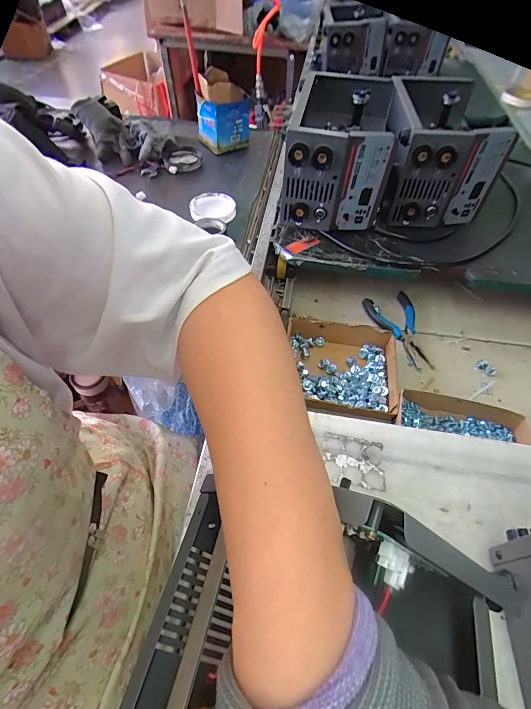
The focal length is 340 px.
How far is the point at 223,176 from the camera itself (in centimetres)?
77.0

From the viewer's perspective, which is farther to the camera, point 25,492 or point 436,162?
point 436,162

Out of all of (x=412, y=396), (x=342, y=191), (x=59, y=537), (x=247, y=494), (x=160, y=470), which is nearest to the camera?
(x=247, y=494)

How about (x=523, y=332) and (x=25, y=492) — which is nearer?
(x=25, y=492)

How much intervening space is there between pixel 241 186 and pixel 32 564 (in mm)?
758

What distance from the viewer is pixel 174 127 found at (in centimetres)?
83.4

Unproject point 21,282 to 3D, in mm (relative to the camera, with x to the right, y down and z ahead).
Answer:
(-136, -40, 192)

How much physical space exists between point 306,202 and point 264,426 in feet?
1.737

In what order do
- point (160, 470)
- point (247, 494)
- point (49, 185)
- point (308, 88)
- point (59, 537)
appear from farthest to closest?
point (308, 88)
point (160, 470)
point (59, 537)
point (49, 185)
point (247, 494)

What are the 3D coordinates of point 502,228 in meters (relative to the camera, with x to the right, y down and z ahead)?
(0.435, -0.232, 0.635)

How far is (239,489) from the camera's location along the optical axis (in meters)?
0.145

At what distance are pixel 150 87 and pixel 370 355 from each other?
195.8 centimetres

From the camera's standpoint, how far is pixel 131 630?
0.331 metres

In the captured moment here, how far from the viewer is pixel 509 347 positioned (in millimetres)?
595

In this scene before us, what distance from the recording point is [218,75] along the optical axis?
0.742 m

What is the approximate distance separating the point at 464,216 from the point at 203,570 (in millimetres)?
707

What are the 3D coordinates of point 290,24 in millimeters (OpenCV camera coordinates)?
(96, -1293, 1351)

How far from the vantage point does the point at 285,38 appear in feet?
4.644

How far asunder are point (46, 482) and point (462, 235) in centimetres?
71.0

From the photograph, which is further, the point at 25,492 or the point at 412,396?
the point at 412,396

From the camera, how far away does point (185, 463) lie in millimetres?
480

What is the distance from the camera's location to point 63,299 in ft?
0.681

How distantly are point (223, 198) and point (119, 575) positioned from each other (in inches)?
24.92
